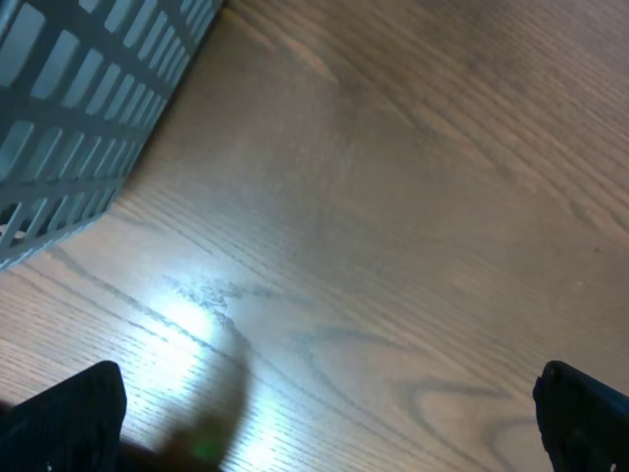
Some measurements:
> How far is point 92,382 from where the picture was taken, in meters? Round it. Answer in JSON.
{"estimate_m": 0.08}
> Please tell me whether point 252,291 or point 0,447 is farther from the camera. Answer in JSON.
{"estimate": "point 252,291"}
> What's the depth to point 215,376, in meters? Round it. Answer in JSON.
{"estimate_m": 0.39}
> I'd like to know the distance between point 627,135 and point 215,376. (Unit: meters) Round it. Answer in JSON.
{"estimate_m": 0.44}
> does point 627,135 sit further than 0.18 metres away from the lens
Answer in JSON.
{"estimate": true}
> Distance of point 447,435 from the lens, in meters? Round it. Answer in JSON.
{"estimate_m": 0.41}
